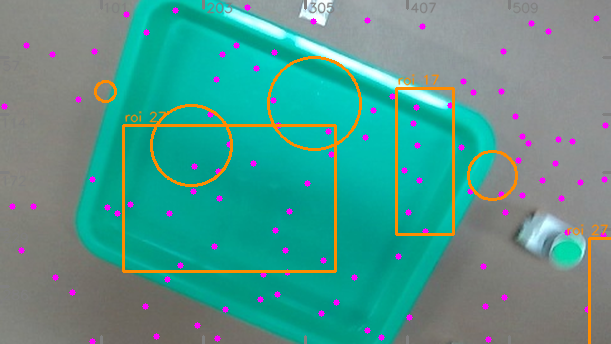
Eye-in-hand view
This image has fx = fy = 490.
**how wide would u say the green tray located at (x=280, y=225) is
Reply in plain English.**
The green tray located at (x=280, y=225): about 33.7 cm.

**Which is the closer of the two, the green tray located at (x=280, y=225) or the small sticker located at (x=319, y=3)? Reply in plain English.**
Pretty sure it's the small sticker.

